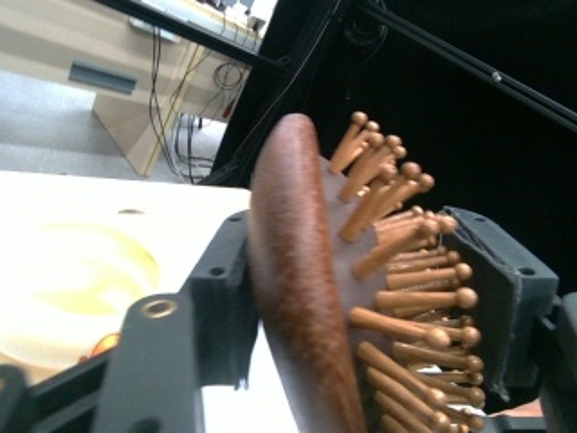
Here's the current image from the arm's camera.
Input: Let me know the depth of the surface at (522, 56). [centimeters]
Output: 102.0 centimeters.
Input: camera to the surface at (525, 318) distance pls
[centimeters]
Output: 7.5 centimeters.
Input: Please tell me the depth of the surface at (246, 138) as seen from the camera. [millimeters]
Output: 1509 millimeters.
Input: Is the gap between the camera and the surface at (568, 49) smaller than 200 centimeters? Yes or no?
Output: Yes.
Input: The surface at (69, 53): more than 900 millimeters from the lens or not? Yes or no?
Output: Yes.
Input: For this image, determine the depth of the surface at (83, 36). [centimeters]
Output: 125.4 centimeters.
